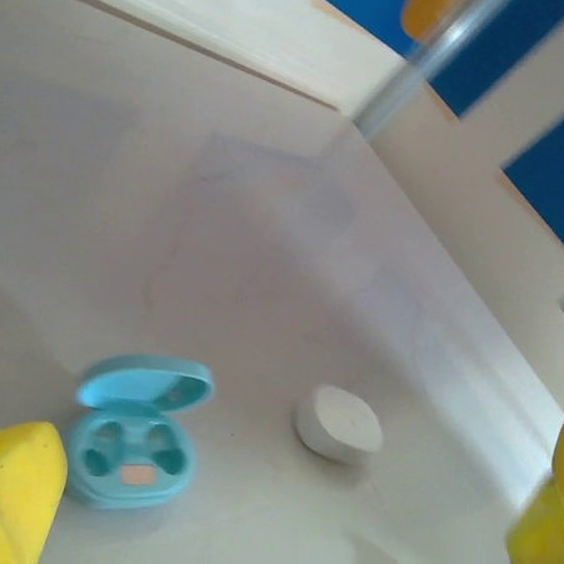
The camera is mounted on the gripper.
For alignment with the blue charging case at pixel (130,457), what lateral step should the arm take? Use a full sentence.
In the left-right direction, the blue charging case at pixel (130,457) is displaced from the claw by 8 cm to the left.
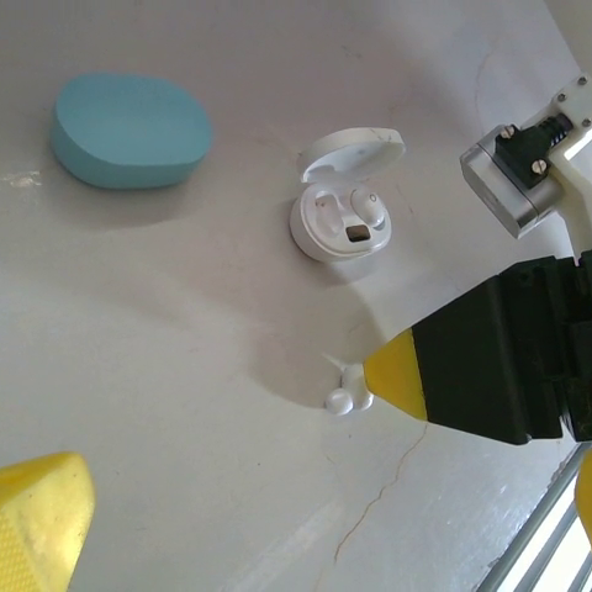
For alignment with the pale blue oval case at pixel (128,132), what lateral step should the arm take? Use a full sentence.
In the left-right direction, the pale blue oval case at pixel (128,132) is displaced from the claw by 8 cm to the left.
